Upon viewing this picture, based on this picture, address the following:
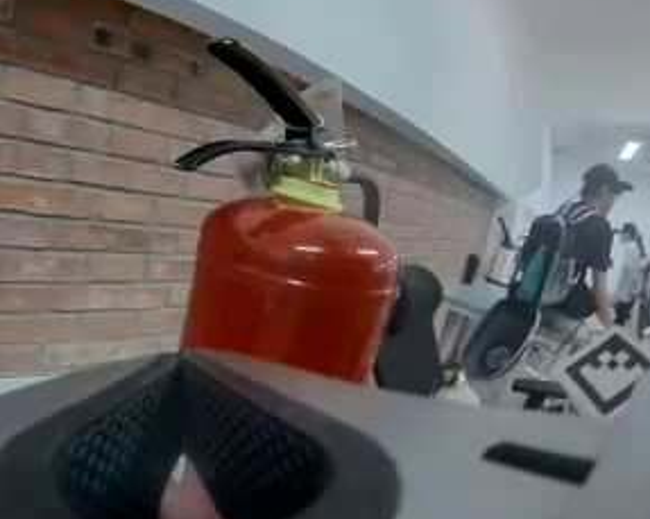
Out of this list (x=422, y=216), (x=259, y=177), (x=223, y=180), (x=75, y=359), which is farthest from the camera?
(x=422, y=216)

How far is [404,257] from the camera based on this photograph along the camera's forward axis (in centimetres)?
163.2

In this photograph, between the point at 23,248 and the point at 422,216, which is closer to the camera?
the point at 23,248

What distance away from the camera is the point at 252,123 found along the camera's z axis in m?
0.722

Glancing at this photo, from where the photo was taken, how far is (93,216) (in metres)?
0.487

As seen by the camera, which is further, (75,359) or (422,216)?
(422,216)

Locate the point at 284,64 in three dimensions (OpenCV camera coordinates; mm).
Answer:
(-61, -405, 656)

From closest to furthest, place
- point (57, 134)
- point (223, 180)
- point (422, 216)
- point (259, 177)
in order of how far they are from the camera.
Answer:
point (259, 177) → point (57, 134) → point (223, 180) → point (422, 216)

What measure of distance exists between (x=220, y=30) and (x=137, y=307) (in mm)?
558

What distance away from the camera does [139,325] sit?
0.631m

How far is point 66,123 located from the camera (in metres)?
0.399

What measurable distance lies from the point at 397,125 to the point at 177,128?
75.6 centimetres

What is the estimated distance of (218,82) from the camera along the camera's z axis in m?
0.616

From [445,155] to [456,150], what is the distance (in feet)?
0.205

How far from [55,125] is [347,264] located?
1.649 feet

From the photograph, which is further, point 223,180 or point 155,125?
point 223,180

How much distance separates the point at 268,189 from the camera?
0.218 meters

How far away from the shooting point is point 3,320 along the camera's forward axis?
40.2cm

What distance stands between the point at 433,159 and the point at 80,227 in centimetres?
156.6

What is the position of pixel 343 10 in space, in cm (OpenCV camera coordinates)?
(8.2, -53.8, 67.0)

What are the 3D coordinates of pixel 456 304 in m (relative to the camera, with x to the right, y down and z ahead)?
(0.789, 0.278, 2.217)

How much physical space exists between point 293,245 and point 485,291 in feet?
8.917

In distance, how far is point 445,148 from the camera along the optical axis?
4.474ft
